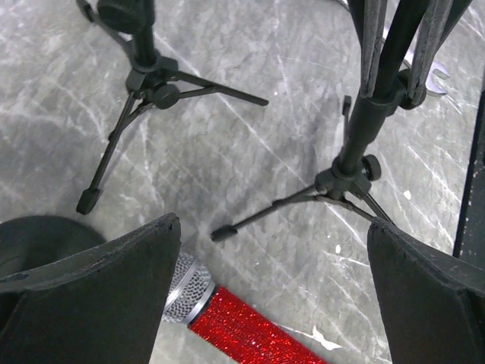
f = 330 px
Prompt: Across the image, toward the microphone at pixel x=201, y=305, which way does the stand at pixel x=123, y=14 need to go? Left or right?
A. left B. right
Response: B. right

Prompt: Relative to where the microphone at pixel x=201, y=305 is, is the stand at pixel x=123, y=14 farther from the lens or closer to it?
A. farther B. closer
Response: B. closer

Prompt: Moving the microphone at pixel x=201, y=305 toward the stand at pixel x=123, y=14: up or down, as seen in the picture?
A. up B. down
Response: A. up

